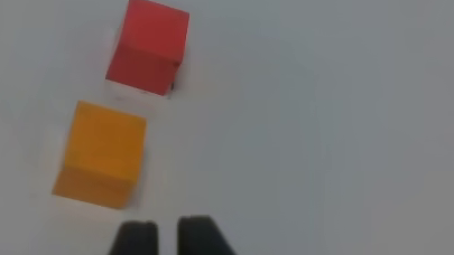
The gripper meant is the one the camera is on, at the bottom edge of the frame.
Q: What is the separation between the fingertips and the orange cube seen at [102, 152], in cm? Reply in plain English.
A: Straight-line range from the fingertips to the orange cube seen at [102, 152]: 23.4 cm.
